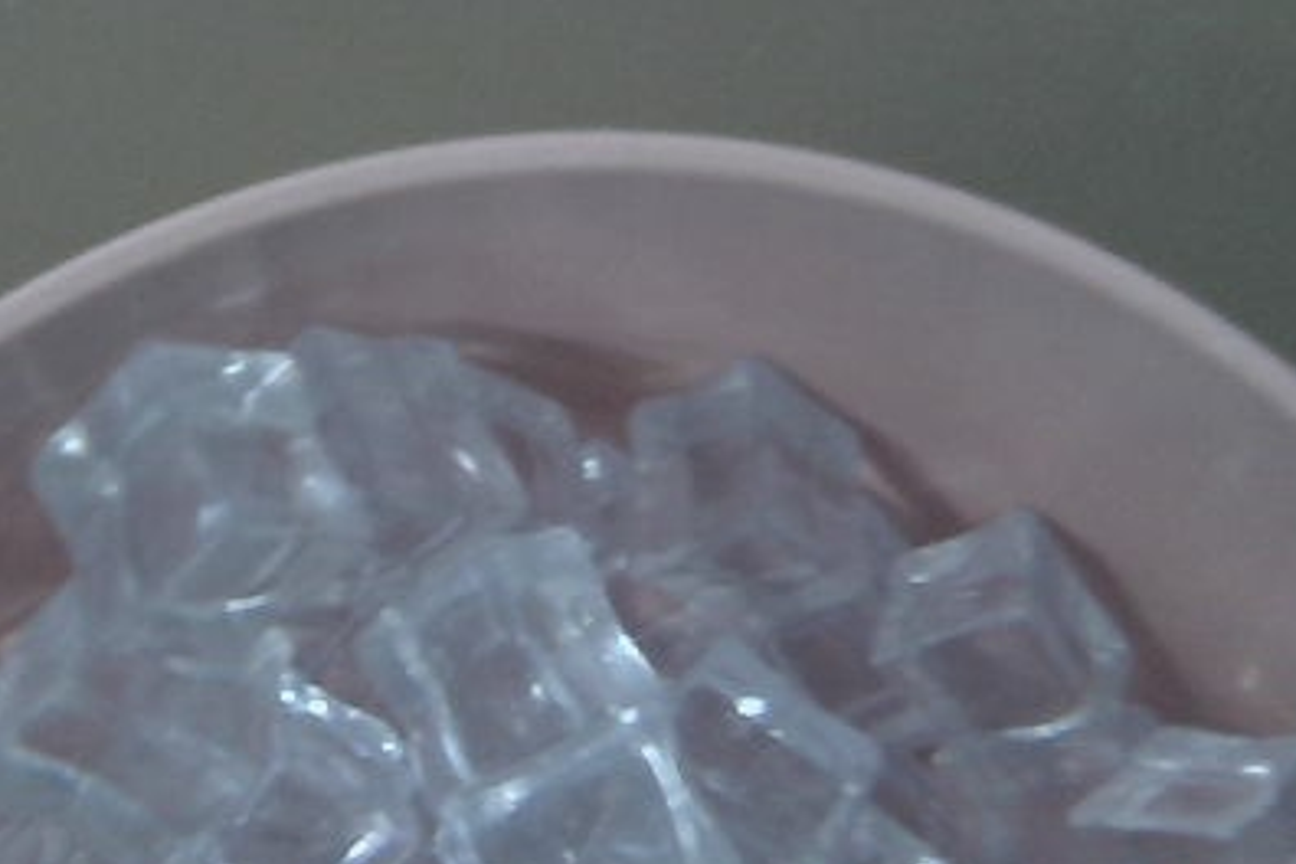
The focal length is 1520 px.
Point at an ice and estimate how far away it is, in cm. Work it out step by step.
Location: (993, 630)
Opposite edges: (929, 547), (1055, 727)
Size in the image = sqrt((1055 - 929)^2 + (727 - 547)^2) = 220 px
Physical size ≈ 2.4 cm
Distance from the camera = focal length * physical size / size in the image = 1520 * 2.4 / 220 = 16.6 cm
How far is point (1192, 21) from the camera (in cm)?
24.6
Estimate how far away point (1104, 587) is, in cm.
18.6
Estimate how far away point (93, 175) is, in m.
0.23
